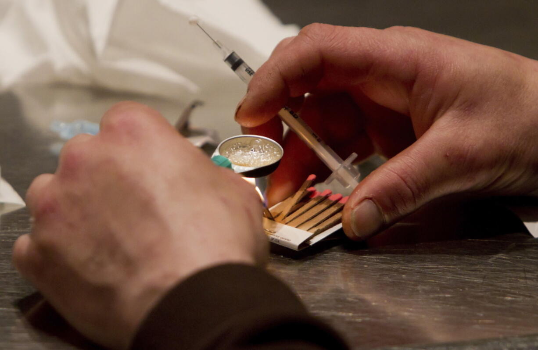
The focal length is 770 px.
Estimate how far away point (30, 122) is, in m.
0.550
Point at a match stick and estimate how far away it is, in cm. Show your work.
Position in the image: (314, 211)
Edge pixels: (288, 224), (341, 195)
Span in the image = √((341 − 288)² + (224 − 195)²) = 60 px
Actual span ≈ 3.1 cm
Depth = focal length × actual span / span in the image = 770 × 3.1 / 60 = 39.8 cm
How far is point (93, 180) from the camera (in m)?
0.292
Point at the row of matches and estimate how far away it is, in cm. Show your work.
Position in the image: (310, 208)
Edge pixels: (270, 212), (343, 206)
Span in the image = √((343 − 270)² + (212 − 206)²) = 73 px
Actual span ≈ 3.7 cm
Depth = focal length × actual span / span in the image = 770 × 3.7 / 73 = 39.0 cm
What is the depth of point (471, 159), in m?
0.374
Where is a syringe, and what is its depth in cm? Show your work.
Position in the image: (295, 123)
Edge pixels: (192, 19), (356, 183)
Span in the image = √((356 − 192)² + (183 − 19)²) = 232 px
Actual span ≈ 12.8 cm
Depth = focal length × actual span / span in the image = 770 × 12.8 / 232 = 42.5 cm
